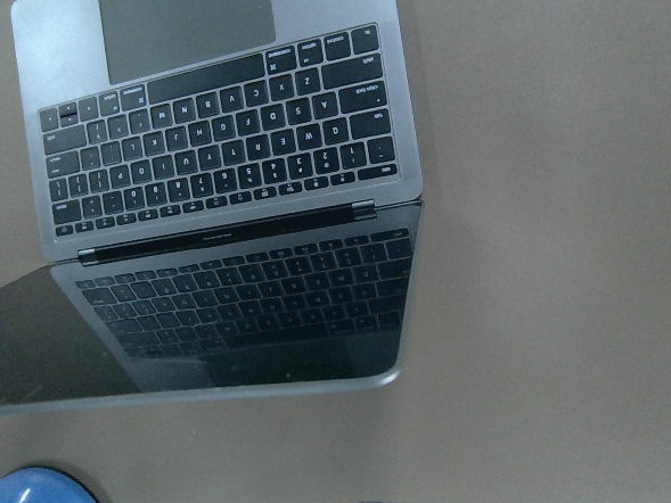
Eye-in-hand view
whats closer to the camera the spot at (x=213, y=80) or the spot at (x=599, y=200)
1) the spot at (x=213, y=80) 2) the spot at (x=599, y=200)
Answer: 2
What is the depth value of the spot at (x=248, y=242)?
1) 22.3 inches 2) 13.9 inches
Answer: 2
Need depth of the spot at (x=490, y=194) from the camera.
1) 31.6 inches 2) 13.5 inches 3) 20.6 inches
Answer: 2
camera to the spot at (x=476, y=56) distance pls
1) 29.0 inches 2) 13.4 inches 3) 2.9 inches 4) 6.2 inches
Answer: 2
